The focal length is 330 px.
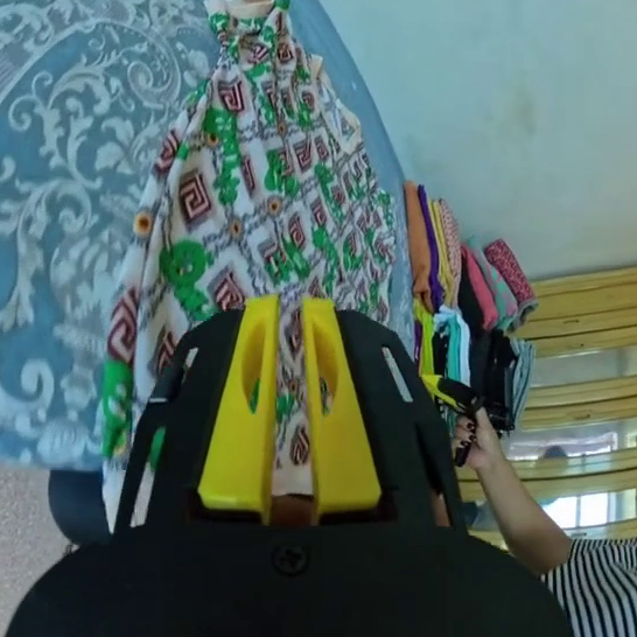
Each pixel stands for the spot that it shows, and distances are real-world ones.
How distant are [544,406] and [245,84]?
253.0 cm

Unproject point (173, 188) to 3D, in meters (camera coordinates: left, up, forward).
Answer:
(0.138, 0.125, 0.280)

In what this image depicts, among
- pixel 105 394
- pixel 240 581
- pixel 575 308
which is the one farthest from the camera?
pixel 575 308

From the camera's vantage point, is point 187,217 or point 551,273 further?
point 551,273

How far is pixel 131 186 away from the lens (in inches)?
9.90

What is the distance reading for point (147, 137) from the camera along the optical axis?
10.53 inches

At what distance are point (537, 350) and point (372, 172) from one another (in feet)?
6.369

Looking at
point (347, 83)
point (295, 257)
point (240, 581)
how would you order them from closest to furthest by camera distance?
point (240, 581) → point (295, 257) → point (347, 83)

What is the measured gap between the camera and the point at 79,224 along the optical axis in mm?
205

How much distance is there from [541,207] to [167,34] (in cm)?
200.0

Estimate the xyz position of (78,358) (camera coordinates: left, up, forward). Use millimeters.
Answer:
(171, -30, 195)

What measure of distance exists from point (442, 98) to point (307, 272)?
45.10 inches

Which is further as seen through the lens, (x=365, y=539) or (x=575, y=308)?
(x=575, y=308)

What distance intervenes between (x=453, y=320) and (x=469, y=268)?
674 mm

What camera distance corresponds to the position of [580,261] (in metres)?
2.003

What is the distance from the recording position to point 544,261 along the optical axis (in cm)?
207.0

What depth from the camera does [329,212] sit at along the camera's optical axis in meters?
0.646

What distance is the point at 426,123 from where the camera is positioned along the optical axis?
48.95 inches

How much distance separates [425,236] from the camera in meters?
1.328

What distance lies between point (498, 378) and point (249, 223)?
5.295ft

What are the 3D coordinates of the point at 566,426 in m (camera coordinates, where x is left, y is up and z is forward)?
(-1.753, -0.756, 1.867)

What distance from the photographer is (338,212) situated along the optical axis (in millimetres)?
687
